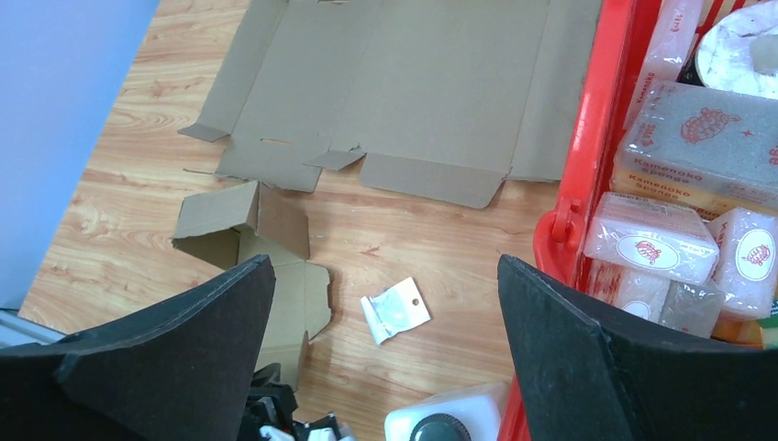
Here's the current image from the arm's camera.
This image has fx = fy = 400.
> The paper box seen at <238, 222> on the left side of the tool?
yes
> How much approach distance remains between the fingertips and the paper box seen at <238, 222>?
roughly 17.0 cm
